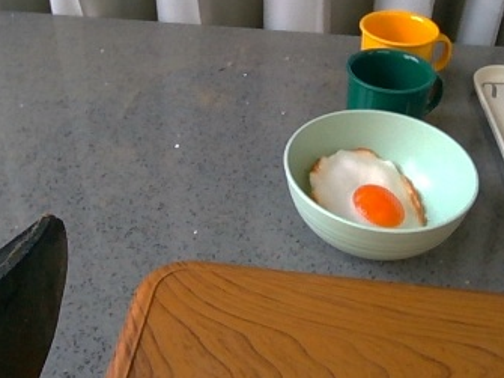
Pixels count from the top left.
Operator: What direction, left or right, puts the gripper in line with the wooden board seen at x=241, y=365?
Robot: left
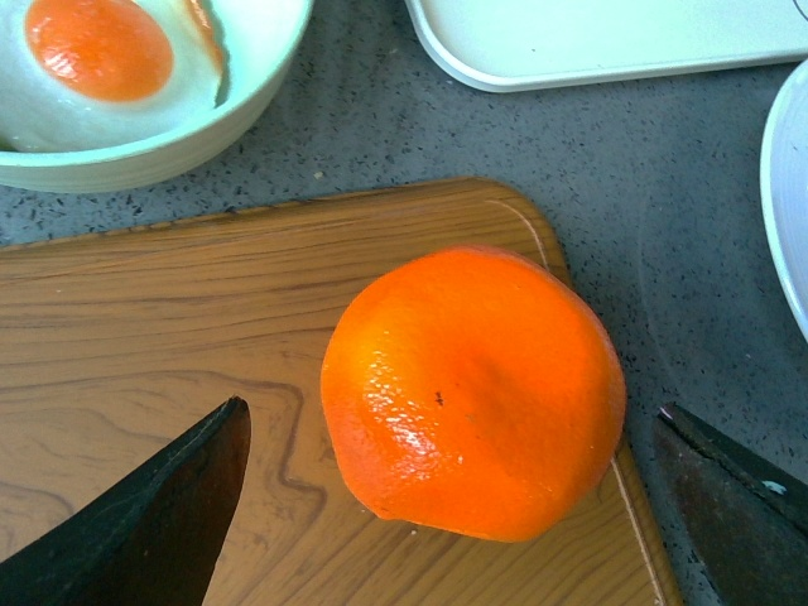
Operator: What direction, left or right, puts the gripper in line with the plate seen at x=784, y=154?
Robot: right
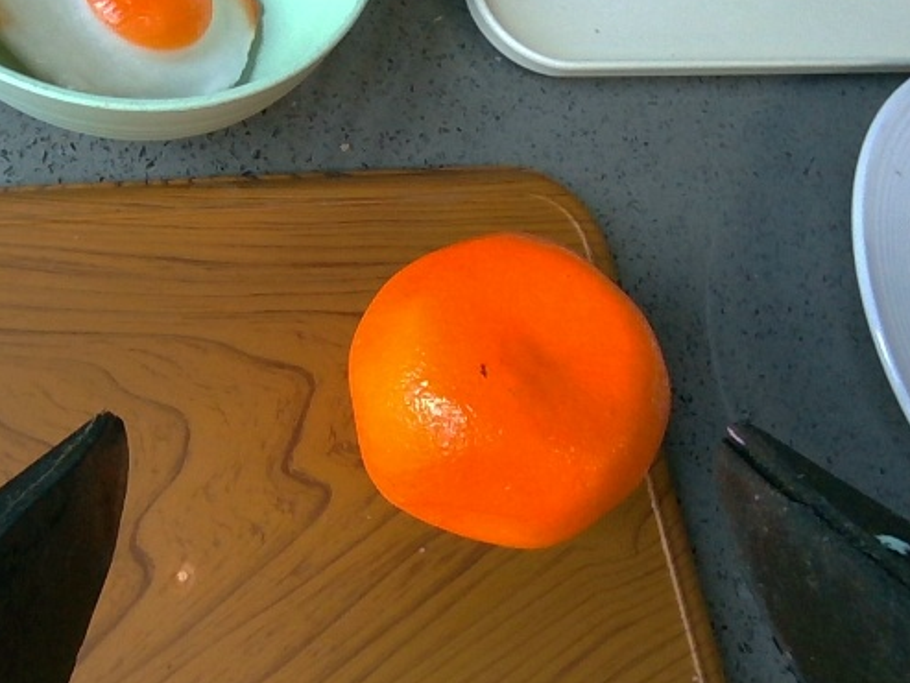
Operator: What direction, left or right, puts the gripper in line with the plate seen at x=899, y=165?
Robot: right
